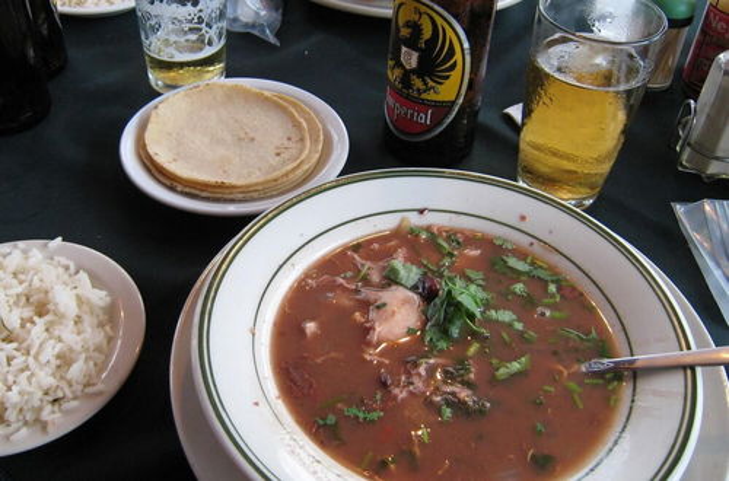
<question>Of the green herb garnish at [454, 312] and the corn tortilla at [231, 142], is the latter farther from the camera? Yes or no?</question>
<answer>yes</answer>
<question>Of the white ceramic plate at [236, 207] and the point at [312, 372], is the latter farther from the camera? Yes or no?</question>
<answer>no</answer>
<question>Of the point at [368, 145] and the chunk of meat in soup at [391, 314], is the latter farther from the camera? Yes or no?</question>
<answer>no</answer>
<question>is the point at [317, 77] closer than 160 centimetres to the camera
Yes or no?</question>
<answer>yes</answer>
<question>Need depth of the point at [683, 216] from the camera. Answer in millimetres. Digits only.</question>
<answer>754</answer>
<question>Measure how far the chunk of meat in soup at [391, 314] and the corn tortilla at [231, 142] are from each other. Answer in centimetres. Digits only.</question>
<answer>21.3</answer>
